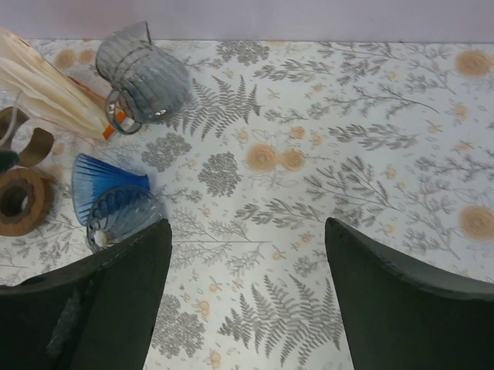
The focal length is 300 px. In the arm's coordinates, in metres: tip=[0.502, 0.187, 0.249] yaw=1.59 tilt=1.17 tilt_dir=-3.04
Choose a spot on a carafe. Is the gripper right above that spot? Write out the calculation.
Carafe: pixel (147, 73)
Going straight down, the gripper lands at: (286, 258)
Error right in the picture: about -0.154 m
Error up in the picture: about 0.220 m
Picture right, in the arm's axes = (cos(yaw), sin(yaw)) = (cos(1.59), sin(1.59)) = (-0.019, 1.000)
Picture up, in the arm's axes = (-sin(yaw), cos(yaw)) = (-1.000, -0.019)
Move = error right * picture right + error up * picture up = -0.154 * (-0.019, 1.000) + 0.220 * (-1.000, -0.019) = (-0.217, -0.158) m
New position = tip + move = (0.502, 0.187) + (-0.217, -0.158) = (0.285, 0.029) m
Length of the move = sqrt((-0.217)^2 + (-0.158)^2) = 0.268 m
Lined up (within 0.02 m)? 0.268 >= 0.02, so no
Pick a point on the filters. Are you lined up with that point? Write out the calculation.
Filters: pixel (46, 92)
Going straight down, the gripper lands at: (286, 258)
Error right in the picture: about -0.290 m
Error up in the picture: about 0.206 m
Picture right, in the arm's axes = (cos(yaw), sin(yaw)) = (cos(1.59), sin(1.59)) = (-0.019, 1.000)
Picture up, in the arm's axes = (-sin(yaw), cos(yaw)) = (-1.000, -0.019)
Move = error right * picture right + error up * picture up = -0.290 * (-0.019, 1.000) + 0.206 * (-1.000, -0.019) = (-0.200, -0.294) m
New position = tip + move = (0.502, 0.187) + (-0.200, -0.294) = (0.302, -0.107) m
Length of the move = sqrt((-0.200)^2 + (-0.294)^2) = 0.356 m
Lined up (within 0.02 m)? 0.356 >= 0.02, so no
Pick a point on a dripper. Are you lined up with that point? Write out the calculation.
Dripper: pixel (109, 186)
Going straight down, the gripper lands at: (286, 258)
Error right in the picture: about -0.209 m
Error up in the picture: about 0.087 m
Picture right, in the arm's axes = (cos(yaw), sin(yaw)) = (cos(1.59), sin(1.59)) = (-0.019, 1.000)
Picture up, in the arm's axes = (-sin(yaw), cos(yaw)) = (-1.000, -0.019)
Move = error right * picture right + error up * picture up = -0.209 * (-0.019, 1.000) + 0.087 * (-1.000, -0.019) = (-0.083, -0.211) m
New position = tip + move = (0.502, 0.187) + (-0.083, -0.211) = (0.419, -0.024) m
Length of the move = sqrt((-0.083)^2 + (-0.211)^2) = 0.227 m
Lined up (within 0.02 m)? 0.227 >= 0.02, so no
